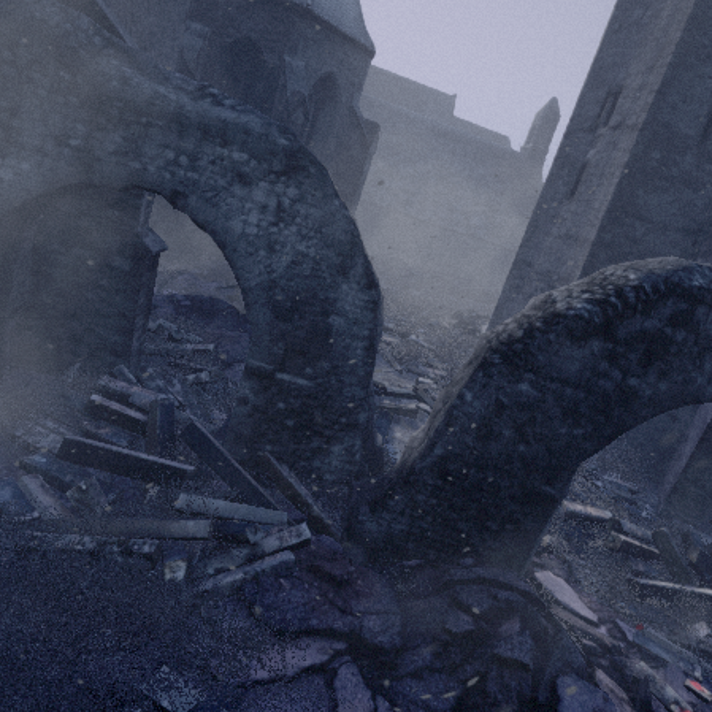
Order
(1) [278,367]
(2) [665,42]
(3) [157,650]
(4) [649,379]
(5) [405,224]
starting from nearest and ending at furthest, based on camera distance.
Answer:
(3) [157,650]
(4) [649,379]
(1) [278,367]
(2) [665,42]
(5) [405,224]

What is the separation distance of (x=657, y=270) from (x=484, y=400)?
6.49ft

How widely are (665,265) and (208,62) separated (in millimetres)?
13591

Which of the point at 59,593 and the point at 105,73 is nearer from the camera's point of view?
the point at 59,593

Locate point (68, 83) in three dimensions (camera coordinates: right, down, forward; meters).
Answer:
(-2.68, -2.58, 4.85)

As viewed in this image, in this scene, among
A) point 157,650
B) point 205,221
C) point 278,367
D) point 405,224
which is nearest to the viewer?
point 157,650

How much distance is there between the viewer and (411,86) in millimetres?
43949

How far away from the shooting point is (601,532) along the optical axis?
24.1 ft

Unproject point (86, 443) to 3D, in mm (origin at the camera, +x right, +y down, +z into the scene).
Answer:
(-2776, 893, 5474)

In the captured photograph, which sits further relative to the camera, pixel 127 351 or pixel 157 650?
pixel 127 351

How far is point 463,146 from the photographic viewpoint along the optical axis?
33440 millimetres

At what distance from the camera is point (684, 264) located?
4470 mm

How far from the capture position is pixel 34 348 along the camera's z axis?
7158 millimetres

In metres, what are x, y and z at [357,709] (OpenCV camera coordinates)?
(0.03, 2.48, 3.66)

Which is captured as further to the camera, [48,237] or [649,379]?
[48,237]

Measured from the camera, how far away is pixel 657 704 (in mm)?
4883

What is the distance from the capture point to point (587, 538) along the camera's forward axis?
271 inches

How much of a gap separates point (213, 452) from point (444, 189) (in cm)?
2874

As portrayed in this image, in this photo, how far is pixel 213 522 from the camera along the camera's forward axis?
4.81 meters

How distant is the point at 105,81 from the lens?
190 inches

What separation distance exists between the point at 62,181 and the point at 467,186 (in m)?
30.0

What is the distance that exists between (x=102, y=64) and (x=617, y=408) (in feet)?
19.1

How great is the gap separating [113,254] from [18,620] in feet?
14.9
